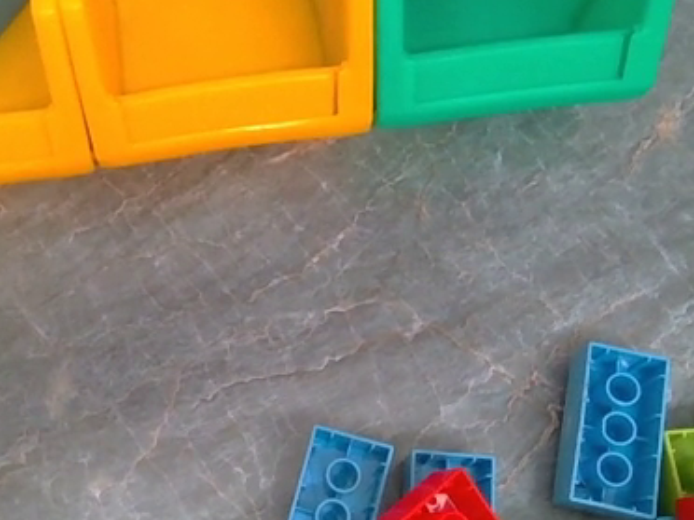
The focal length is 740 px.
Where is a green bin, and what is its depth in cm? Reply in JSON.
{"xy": [549, 15], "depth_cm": 35.5}
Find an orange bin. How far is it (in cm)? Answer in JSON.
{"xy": [219, 25], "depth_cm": 36.3}
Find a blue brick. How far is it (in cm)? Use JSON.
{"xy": [342, 478], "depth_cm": 28.8}
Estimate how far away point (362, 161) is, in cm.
34.2
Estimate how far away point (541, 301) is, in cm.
31.9
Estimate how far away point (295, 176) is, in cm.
34.2
